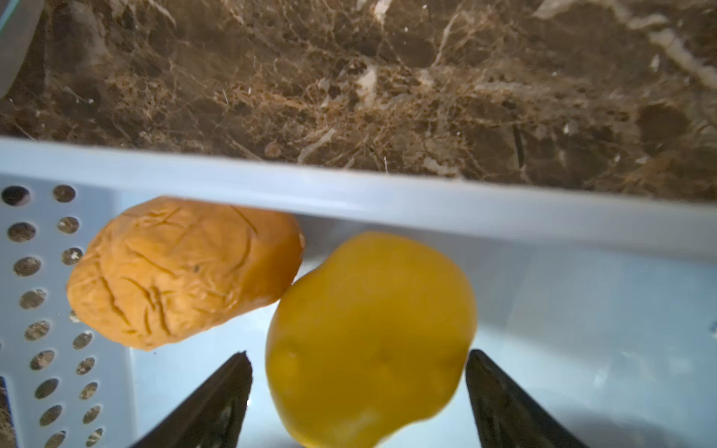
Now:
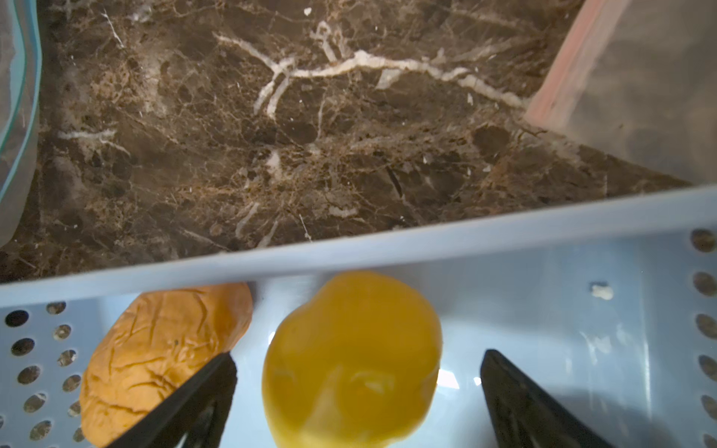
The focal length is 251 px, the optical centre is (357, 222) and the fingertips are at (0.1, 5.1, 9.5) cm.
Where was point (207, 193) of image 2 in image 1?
[271, 101]
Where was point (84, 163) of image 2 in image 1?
[111, 19]
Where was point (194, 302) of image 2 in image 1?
[242, 237]
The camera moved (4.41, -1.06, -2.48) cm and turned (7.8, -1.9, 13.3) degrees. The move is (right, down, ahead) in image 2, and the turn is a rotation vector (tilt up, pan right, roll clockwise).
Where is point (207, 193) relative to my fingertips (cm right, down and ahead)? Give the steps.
Match in image 1: (271, 101)
Lens distortion: small
With the camera's turn undone = (271, 101) rotated by (-7.8, 1.9, -13.3) degrees = (264, 162)
Parallax in x = 264 − 207 = 57 px
Pixels from centre = 264 − 357 = -93 px
Depth = (focal length × move right − pixels from centre × move ahead) ÷ parallax = (251 × 4.41 − (-93) × (-2.48)) ÷ 57 = (1106.91 − 230.64) ÷ 57 = 876.27 ÷ 57 = 15.4 cm
Right of the camera = (x − centre x) × depth ÷ focal length = (207 − 357) × 15.4 ÷ 251 = -9.2 cm
Down from the camera = (y − centre y) × depth ÷ focal length = (193 − 222) × 15.4 ÷ 251 = -1.8 cm
From the fingertips = (right, down, depth) − fingertips = (-9.2, -1.8, 15.4) − (0.1, 5.1, 9.5) = (-9.3, -6.9, 5.9) cm
Would closing now pinch that exact spot? no
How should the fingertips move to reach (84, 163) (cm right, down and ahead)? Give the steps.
Match in image 1: (111, 19)
Lens distortion: small, but non-square pixels can throw off triangulation
Estimated depth ≈ 16.7 cm
Right of the camera ≈ -18.2 cm
Down from the camera ≈ -3.7 cm
From the fingertips = (right, down, depth) − fingertips = (-18.2, -3.7, 16.7) − (0.1, 5.1, 9.5) = (-18.3, -8.8, 7.2) cm
Would closing now pinch that exact spot? no
